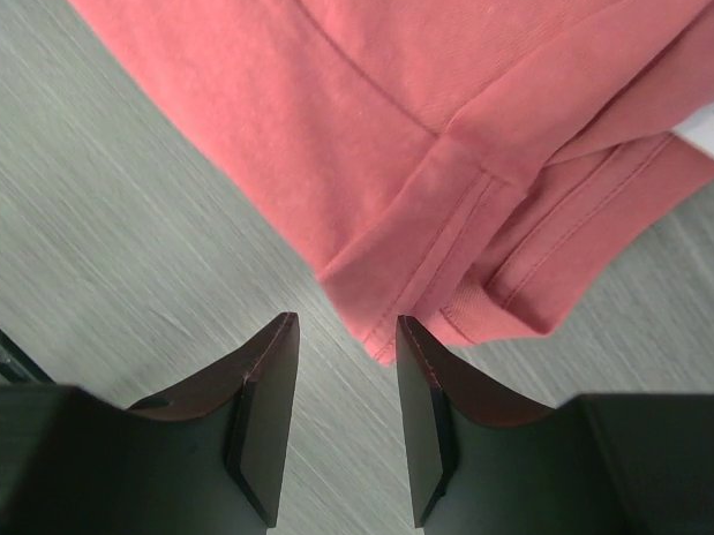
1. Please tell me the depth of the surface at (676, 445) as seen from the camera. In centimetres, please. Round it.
3
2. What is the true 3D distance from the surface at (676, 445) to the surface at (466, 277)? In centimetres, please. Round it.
13
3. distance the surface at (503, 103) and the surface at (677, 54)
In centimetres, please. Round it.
4
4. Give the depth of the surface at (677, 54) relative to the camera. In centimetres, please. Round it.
12
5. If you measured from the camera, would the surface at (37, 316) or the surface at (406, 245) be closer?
surface at (406, 245)
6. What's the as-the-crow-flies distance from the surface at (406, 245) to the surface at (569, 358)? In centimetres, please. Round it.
9
